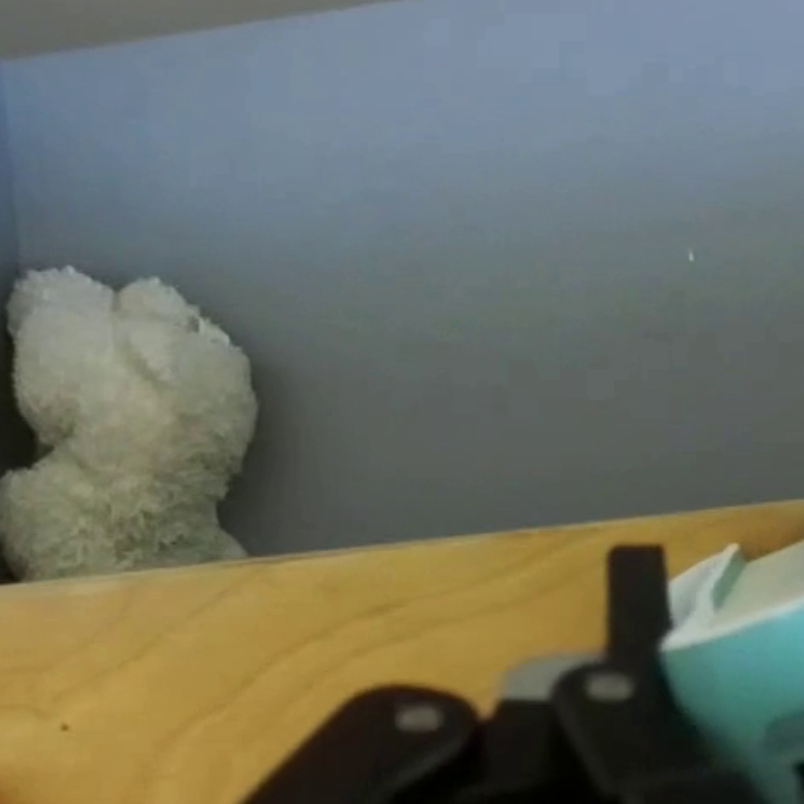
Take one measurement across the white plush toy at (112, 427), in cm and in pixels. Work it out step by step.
Actual size ~ 8.2 cm
Edges: (27, 422), (251, 436)
Size in the image = sqrt((251 - 27)**2 + (436 - 422)**2) = 224 px
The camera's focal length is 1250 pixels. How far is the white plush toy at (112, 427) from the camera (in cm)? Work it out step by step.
Distance = focal length * actual size / size in the image = 1250 * 8.2 / 224 = 45.8 cm
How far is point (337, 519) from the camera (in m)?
0.524
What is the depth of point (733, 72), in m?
0.504
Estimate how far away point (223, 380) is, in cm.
48.8
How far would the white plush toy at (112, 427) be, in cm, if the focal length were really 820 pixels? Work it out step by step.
Distance = focal length * actual size / size in the image = 820 * 8.2 / 224 = 30.0 cm
